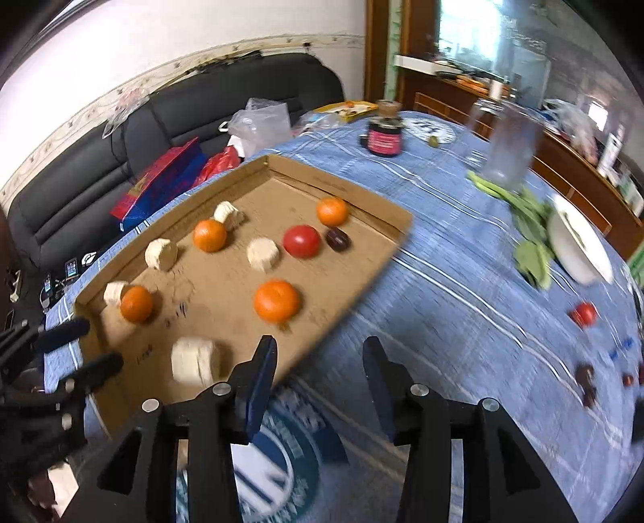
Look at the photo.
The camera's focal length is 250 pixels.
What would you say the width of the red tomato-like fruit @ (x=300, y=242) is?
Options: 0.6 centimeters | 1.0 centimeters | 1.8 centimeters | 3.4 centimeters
3.4 centimeters
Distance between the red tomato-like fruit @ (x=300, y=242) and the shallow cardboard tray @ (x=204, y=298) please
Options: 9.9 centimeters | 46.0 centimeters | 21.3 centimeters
9.9 centimeters
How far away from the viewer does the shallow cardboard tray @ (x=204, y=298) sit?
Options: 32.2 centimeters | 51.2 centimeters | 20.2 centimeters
20.2 centimeters
